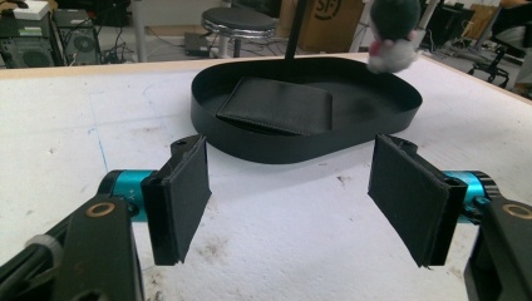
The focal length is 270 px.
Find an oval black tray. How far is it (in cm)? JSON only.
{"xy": [378, 102], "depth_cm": 38.3}
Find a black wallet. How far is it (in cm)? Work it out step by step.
Position in the image: (270, 107)
Edges: (227, 99), (330, 116)
Size in pixels = √((330 - 227)² + (116 - 99)²) = 104 px
Real size ≈ 11.1 cm
Depth = focal length × real size / size in pixels = 270 × 11.1 / 104 = 28.8 cm
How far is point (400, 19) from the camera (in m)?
0.31
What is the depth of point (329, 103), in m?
0.31
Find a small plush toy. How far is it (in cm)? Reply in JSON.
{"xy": [390, 58], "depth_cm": 33.8}
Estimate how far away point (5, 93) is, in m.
0.26
